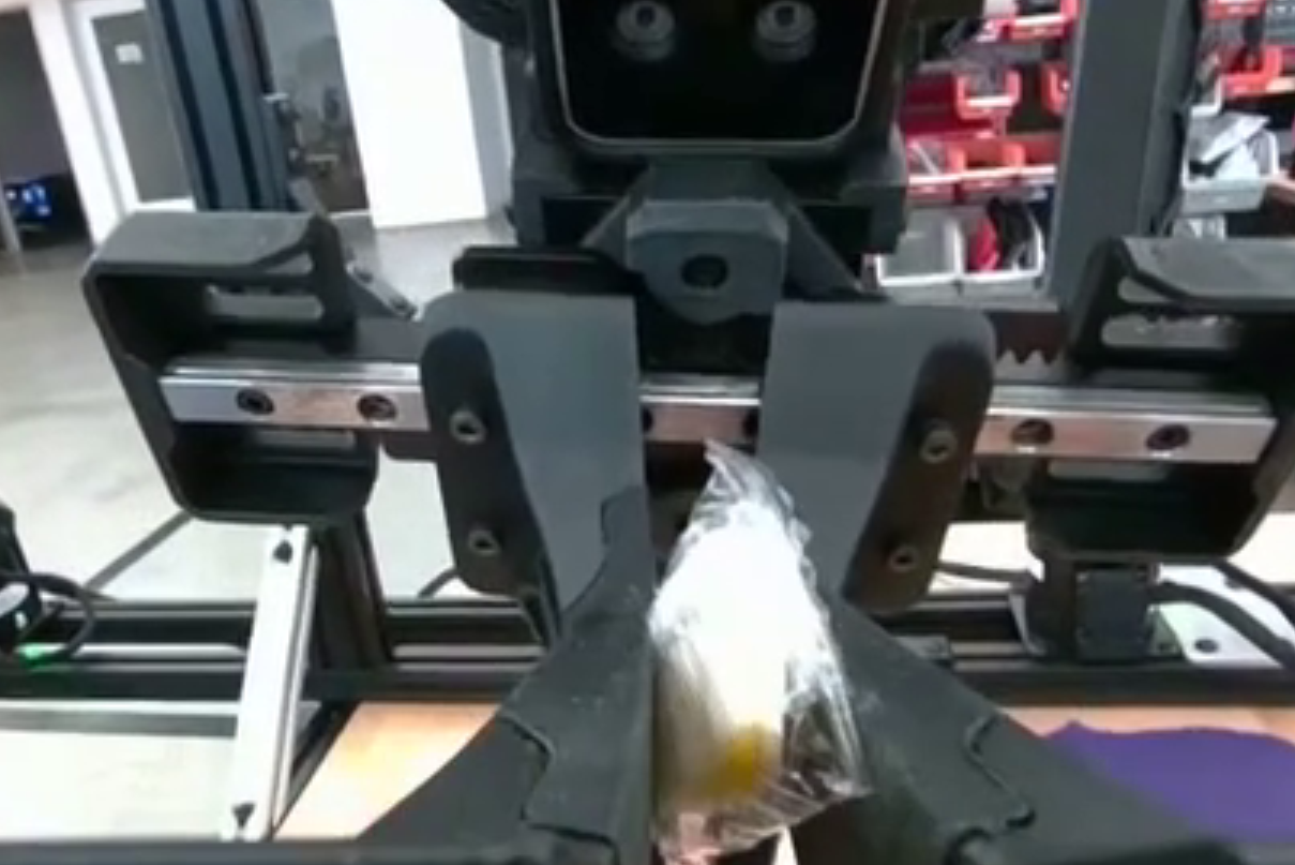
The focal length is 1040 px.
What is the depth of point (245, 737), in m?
0.460
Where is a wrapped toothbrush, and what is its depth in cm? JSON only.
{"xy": [727, 590], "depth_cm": 8.7}
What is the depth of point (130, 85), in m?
5.044
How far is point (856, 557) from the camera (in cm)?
13.0
